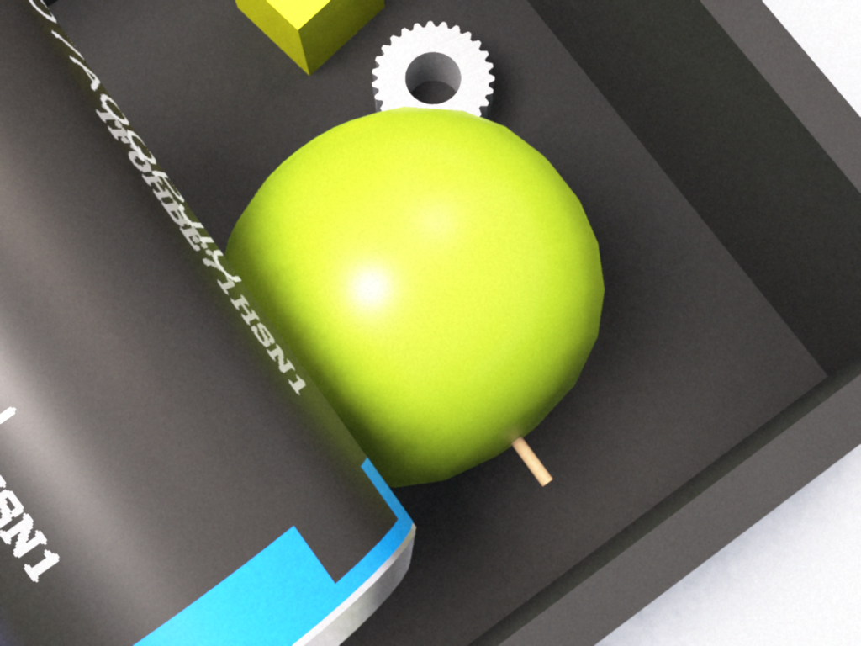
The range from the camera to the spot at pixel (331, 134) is 9.3 inches.
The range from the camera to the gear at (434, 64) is 11.5 inches.
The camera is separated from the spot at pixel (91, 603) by 6.8 inches.
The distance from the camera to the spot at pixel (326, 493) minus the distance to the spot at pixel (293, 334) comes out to -1.3 inches.
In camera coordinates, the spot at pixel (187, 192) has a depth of 11.7 inches.
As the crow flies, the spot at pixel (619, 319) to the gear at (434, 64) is 2.9 inches.
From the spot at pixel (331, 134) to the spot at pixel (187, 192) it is 2.9 inches.
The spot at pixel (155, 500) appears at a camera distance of 6.8 inches.
